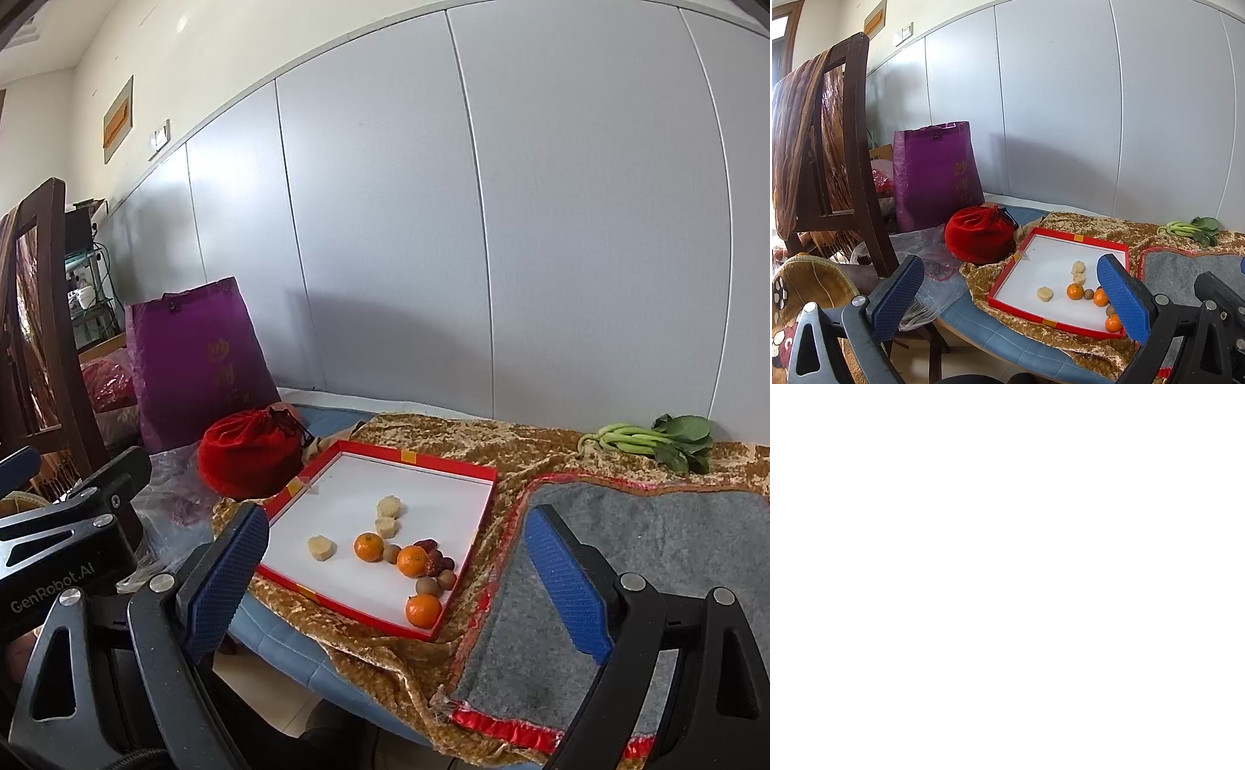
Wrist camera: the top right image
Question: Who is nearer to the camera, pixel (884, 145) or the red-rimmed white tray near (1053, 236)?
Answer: The red-rimmed white tray near (1053, 236).

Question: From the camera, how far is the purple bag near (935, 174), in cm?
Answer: 48.9 cm.

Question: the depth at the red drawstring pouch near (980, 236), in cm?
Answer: 45.3 cm.

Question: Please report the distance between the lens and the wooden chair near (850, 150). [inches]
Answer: 10.7 in.

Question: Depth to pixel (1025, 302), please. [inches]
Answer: 14.1 in.

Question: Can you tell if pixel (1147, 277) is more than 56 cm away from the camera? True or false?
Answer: False.

